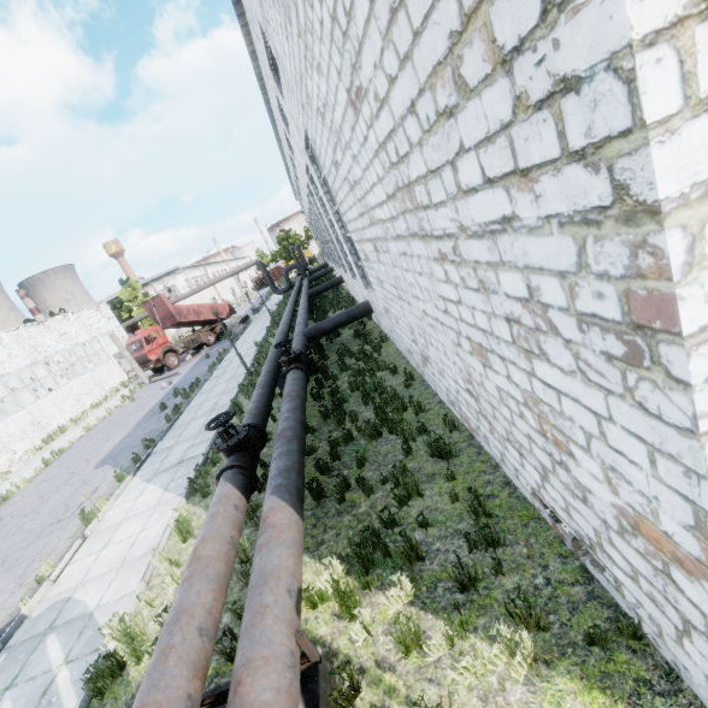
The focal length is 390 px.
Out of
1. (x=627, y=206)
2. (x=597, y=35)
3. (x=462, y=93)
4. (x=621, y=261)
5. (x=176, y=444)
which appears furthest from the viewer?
(x=176, y=444)

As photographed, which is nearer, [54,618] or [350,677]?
[350,677]

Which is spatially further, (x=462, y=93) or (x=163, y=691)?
(x=163, y=691)

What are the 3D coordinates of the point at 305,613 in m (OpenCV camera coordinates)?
(-0.64, 3.39, 4.92)

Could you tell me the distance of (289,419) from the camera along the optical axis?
25.1 ft

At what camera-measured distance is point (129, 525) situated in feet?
30.4

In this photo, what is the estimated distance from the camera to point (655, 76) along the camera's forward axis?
1.32m

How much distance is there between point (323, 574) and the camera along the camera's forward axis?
4993mm

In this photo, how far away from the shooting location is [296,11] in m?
5.47

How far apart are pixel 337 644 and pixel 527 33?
5494 mm

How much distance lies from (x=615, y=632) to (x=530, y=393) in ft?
7.48

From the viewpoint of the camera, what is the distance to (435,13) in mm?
2271

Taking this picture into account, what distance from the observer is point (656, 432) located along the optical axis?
6.60 ft

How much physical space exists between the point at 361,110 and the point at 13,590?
1246 centimetres

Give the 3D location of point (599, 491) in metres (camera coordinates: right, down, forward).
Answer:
(1.86, 1.05, 2.97)

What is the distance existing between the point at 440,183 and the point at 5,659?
34.0 feet

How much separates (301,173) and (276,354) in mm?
11892

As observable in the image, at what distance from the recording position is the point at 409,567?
4909 mm

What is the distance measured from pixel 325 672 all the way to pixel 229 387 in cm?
1516

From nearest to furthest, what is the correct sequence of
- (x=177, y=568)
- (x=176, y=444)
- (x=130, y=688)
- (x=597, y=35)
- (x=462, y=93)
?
1. (x=597, y=35)
2. (x=462, y=93)
3. (x=130, y=688)
4. (x=177, y=568)
5. (x=176, y=444)

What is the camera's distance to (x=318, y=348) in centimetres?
1553

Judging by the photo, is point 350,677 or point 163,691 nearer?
point 163,691

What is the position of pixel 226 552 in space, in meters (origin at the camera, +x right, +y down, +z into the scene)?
(-1.68, 2.62, 4.96)
